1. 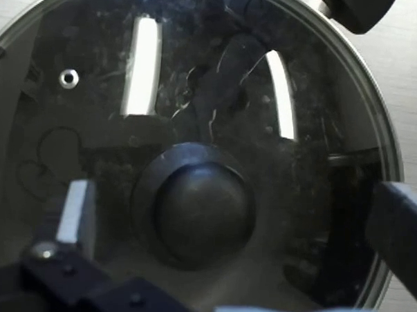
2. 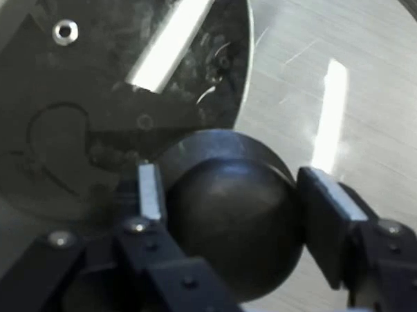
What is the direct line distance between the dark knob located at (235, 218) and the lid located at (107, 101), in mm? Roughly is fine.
73

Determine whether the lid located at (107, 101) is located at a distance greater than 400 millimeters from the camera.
No.

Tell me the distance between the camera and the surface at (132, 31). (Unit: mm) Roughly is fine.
194

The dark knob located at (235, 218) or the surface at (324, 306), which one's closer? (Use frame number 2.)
dark knob located at (235, 218)

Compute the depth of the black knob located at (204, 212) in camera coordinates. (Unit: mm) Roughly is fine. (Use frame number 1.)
208

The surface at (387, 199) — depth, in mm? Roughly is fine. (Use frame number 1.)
161

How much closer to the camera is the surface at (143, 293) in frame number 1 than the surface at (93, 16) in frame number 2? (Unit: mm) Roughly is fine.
97

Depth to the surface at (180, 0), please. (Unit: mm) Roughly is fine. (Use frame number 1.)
245

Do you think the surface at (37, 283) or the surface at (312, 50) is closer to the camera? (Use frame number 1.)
surface at (37, 283)

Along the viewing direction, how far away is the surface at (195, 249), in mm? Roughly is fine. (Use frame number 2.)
152

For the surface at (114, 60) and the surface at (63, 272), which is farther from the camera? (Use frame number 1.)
surface at (114, 60)

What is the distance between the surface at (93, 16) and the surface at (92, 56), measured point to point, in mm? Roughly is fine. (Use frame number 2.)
15

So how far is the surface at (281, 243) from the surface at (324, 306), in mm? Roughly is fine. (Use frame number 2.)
222

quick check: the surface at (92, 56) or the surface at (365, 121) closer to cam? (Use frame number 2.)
surface at (92, 56)

